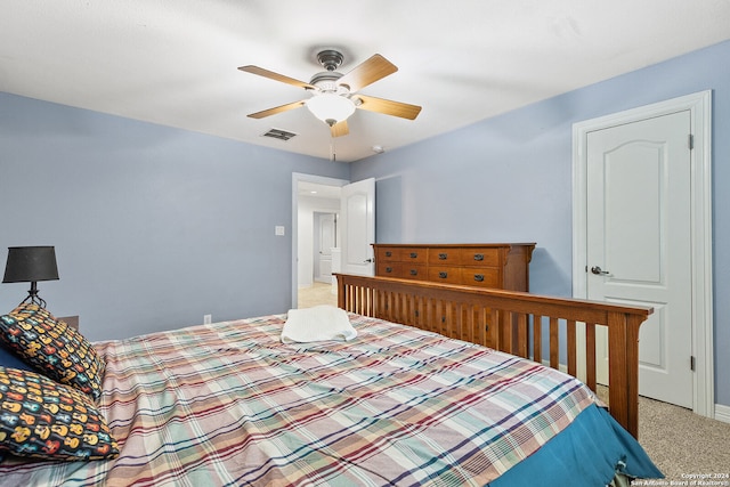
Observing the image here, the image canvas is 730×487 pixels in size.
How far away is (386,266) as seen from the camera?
3771 millimetres

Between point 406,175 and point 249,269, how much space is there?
7.04 ft

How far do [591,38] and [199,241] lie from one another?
3.70 meters

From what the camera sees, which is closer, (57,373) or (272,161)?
(57,373)

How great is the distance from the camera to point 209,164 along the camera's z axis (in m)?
3.83

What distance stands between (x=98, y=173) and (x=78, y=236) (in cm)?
58

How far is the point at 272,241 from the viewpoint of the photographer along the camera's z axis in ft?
14.1

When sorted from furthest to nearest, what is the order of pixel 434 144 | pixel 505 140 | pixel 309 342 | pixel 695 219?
pixel 434 144
pixel 505 140
pixel 695 219
pixel 309 342

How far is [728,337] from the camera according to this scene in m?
2.16

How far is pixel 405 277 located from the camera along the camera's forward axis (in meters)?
3.54

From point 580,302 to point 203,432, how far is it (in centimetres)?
161

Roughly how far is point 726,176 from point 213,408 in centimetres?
301

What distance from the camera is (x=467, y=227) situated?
11.8 ft

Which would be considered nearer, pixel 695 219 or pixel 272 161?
pixel 695 219

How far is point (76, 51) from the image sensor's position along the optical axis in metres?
2.19

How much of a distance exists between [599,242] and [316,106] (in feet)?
7.49

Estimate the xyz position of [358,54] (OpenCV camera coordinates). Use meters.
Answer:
(-0.04, -1.17, 2.21)

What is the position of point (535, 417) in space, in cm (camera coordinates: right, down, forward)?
(55, 56, 114)

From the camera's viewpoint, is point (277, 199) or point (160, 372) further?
point (277, 199)

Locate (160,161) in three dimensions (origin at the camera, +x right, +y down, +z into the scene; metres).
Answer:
(-2.03, -0.81, 3.53)

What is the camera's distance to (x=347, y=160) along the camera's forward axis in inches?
195

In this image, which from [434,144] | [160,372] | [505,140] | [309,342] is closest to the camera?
[160,372]

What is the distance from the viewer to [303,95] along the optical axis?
9.21 ft
